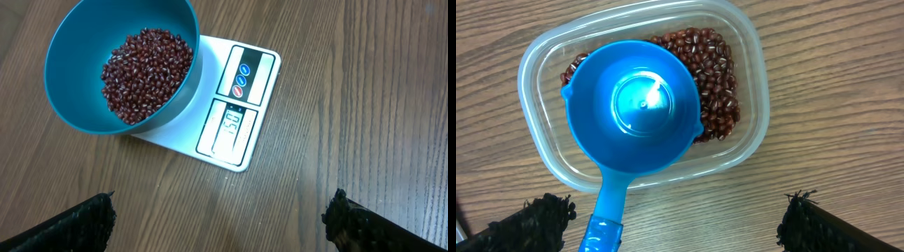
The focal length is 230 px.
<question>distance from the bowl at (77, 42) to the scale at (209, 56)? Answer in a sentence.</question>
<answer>The distance is about 0.152 metres.</answer>
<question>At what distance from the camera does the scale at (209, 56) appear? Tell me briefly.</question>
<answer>Maybe 0.285 metres.</answer>
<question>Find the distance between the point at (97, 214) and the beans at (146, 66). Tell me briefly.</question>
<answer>roughly 0.201 metres</answer>
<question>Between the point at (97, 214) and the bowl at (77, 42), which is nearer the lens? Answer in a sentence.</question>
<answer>The point at (97, 214) is in front.</answer>
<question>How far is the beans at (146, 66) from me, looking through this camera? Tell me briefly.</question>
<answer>Roughly 0.255 metres.</answer>
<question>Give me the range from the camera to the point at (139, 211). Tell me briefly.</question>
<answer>0.281 metres from the camera.</answer>
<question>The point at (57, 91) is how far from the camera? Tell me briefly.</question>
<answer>0.230 metres from the camera.</answer>
